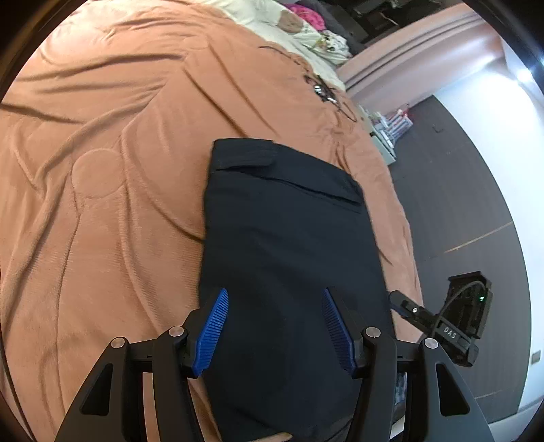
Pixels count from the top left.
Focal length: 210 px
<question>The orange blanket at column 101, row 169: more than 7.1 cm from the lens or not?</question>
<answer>yes</answer>
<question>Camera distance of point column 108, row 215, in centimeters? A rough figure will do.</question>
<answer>Somewhere near 11 cm.</answer>
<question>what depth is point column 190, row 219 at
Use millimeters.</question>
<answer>I'd estimate 157 mm.</answer>
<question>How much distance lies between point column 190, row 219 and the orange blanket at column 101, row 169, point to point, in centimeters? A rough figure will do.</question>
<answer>My estimate is 9 cm.</answer>
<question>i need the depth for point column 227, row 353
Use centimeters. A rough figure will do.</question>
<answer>Roughly 13 cm from the viewpoint.</answer>
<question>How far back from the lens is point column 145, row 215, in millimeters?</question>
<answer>132 mm, roughly.</answer>
